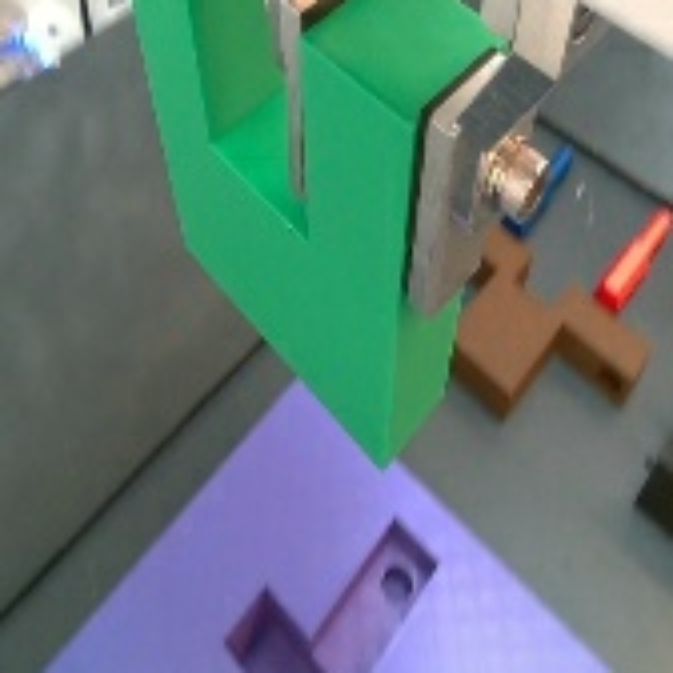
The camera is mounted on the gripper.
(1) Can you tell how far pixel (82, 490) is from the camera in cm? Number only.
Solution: 42.8
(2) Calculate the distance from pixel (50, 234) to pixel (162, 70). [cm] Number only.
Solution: 26.3
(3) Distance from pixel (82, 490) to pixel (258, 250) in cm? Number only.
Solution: 29.1
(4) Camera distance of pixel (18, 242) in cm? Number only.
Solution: 40.6
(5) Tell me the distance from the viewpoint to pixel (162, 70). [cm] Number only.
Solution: 19.2
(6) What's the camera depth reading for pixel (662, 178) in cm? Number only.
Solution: 58.1
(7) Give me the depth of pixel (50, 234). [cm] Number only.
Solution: 41.7
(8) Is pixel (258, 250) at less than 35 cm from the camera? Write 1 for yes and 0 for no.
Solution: 1
